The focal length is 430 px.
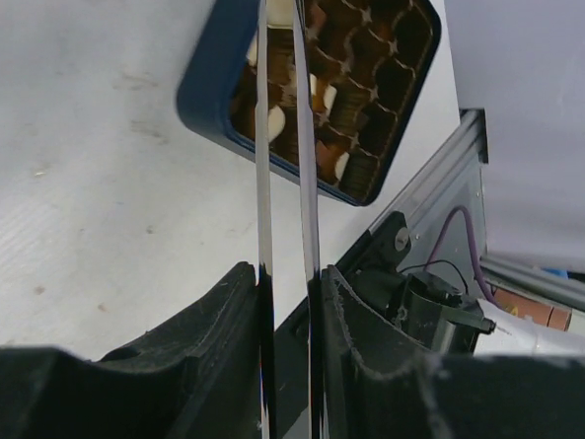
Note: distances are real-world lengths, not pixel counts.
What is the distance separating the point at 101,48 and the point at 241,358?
0.235 meters

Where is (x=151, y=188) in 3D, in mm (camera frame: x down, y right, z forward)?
(-21, -98, 299)

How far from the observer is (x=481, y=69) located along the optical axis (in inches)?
21.40

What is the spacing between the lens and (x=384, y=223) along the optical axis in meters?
0.504

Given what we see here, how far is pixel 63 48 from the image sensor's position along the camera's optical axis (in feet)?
0.793

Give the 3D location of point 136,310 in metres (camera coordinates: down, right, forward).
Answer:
(0.067, -0.115, 0.317)

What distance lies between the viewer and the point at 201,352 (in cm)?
7.2

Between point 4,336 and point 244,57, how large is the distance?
0.222 m

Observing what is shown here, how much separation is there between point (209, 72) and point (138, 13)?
0.180ft

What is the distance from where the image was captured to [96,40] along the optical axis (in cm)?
25.1

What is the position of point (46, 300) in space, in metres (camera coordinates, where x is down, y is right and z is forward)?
(0.051, -0.155, 0.272)

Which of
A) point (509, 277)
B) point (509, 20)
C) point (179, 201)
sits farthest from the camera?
point (509, 277)

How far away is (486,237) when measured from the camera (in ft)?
2.425

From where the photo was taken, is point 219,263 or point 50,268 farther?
point 219,263

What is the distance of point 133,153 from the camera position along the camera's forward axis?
0.284 meters

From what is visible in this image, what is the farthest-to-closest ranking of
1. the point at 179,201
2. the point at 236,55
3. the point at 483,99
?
the point at 483,99 > the point at 179,201 > the point at 236,55

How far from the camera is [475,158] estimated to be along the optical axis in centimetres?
62.7

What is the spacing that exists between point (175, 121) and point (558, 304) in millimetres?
661

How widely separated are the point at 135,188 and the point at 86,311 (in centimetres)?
8.9

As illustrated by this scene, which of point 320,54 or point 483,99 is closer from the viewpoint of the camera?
point 320,54

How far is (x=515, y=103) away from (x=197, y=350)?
59.9cm

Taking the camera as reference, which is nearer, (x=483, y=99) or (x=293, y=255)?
(x=293, y=255)

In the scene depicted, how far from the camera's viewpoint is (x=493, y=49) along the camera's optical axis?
51.7 cm
